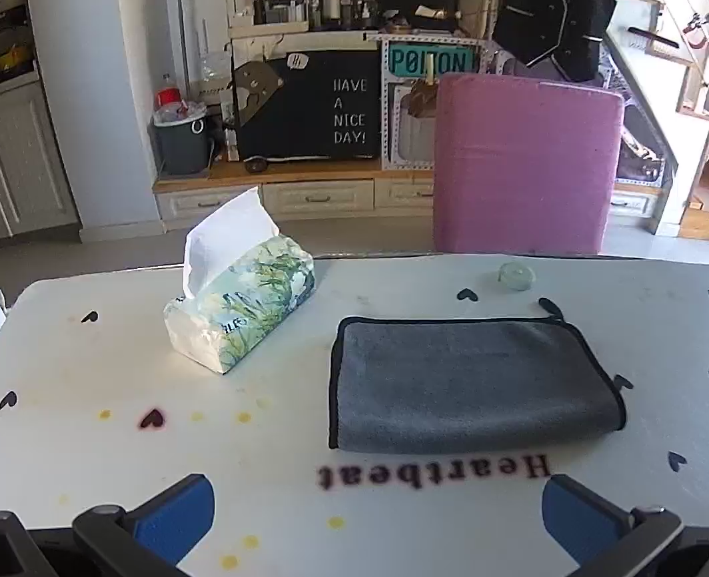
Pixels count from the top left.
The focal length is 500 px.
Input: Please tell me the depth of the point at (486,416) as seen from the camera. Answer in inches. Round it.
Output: Maybe 18in.
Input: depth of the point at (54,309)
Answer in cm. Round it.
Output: Around 64cm.
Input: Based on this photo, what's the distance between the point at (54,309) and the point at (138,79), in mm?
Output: roughly 1623mm
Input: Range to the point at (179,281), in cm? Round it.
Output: It's about 68cm away.
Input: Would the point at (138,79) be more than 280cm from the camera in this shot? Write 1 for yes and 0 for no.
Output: 0
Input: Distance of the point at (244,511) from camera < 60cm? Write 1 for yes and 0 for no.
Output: 1
